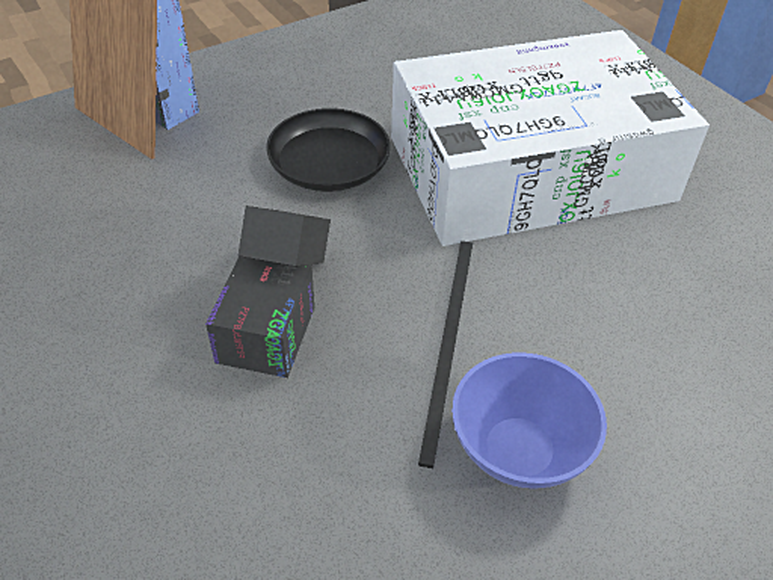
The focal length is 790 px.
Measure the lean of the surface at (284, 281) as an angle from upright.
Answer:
90°
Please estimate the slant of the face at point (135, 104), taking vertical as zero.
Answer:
15°
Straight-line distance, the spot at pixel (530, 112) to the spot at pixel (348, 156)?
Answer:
18.3 centimetres
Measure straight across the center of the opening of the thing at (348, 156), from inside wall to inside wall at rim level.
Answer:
11.2 centimetres
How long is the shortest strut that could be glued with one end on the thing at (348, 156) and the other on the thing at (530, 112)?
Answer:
1.0 centimetres
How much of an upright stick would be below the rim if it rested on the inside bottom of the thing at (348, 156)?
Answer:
1.5 centimetres
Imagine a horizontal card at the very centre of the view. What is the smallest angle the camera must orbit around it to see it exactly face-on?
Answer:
42°
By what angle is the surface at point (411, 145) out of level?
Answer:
90°
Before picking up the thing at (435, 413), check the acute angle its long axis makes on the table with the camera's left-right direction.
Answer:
79°
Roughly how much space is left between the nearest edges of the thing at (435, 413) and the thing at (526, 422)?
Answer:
2.2 centimetres
